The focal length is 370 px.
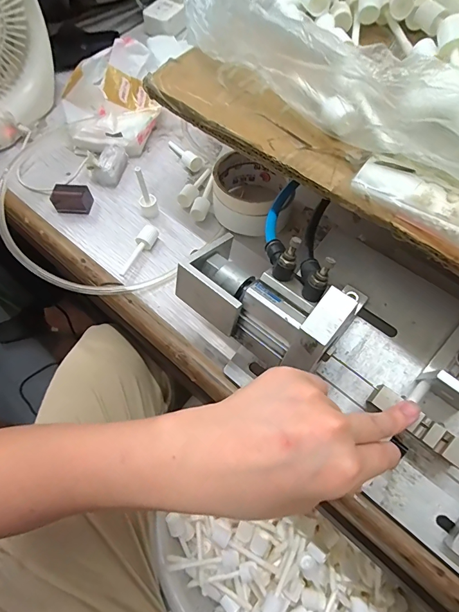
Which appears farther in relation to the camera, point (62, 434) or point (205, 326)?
point (205, 326)

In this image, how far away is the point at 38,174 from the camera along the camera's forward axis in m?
0.47

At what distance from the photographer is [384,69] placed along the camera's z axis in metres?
0.20

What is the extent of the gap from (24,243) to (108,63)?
0.25 meters

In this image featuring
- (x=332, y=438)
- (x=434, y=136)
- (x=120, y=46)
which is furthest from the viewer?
(x=120, y=46)

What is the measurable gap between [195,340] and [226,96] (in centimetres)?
21.6

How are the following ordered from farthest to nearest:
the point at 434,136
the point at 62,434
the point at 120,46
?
the point at 120,46 > the point at 434,136 > the point at 62,434

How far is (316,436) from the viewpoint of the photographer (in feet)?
0.59

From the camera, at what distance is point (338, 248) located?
1.060 ft

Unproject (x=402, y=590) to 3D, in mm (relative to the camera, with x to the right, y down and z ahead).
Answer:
(203, 334, 434)

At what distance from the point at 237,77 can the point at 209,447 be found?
29.5cm

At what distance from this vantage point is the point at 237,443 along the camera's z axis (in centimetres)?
18.9

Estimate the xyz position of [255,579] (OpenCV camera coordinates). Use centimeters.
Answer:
(2.9, 30.2, 40.8)

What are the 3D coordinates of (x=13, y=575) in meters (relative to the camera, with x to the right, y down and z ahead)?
(-0.197, 0.246, 0.338)

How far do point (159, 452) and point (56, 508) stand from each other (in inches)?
3.29

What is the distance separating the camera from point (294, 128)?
0.909ft

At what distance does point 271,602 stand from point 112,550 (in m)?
0.18

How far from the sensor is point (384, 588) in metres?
0.41

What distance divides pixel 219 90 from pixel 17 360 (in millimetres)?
1089

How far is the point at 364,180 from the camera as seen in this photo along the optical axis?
23.4cm

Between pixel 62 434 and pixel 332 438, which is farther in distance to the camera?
pixel 62 434

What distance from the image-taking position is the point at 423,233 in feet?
0.72

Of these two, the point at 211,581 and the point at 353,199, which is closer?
the point at 353,199
